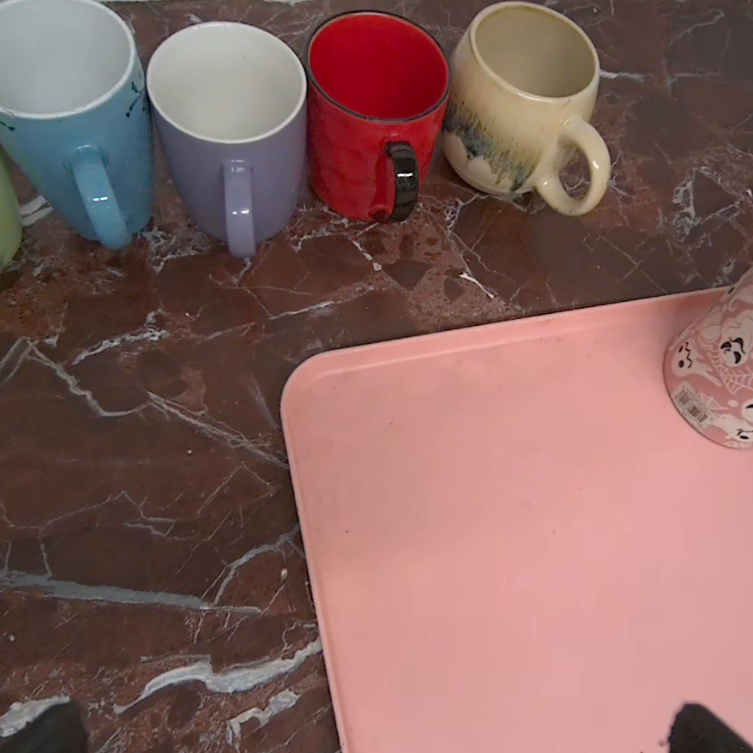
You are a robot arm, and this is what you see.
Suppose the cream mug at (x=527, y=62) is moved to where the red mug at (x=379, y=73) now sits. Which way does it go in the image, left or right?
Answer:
left
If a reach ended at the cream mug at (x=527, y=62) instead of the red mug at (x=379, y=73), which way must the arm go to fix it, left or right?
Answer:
left
